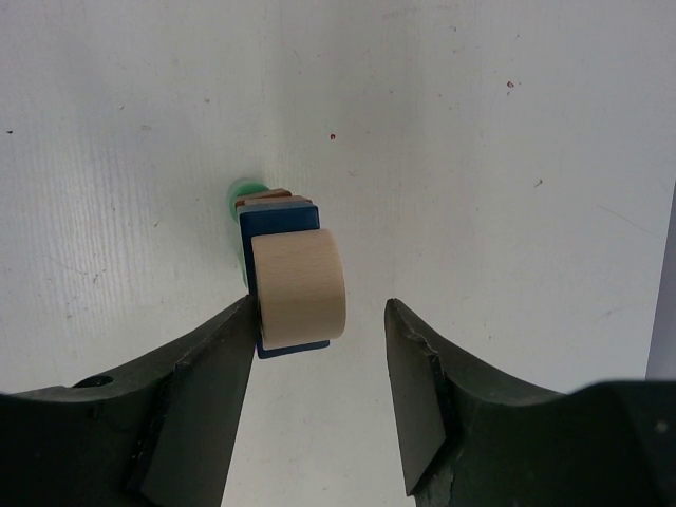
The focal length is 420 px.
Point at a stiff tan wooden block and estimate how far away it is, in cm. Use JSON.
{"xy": [299, 268], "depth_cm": 13.9}
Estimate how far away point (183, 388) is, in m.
0.080
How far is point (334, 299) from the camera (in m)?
0.141
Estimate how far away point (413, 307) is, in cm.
36.9
